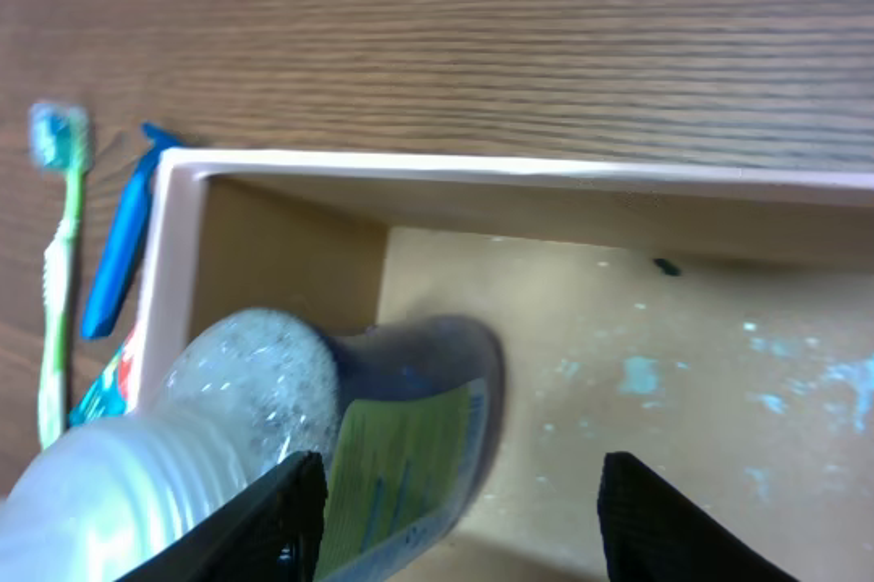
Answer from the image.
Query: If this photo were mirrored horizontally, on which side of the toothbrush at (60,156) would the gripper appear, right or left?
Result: left
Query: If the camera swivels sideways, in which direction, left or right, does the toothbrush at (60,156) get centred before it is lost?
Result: left
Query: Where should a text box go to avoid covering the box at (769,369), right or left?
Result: left
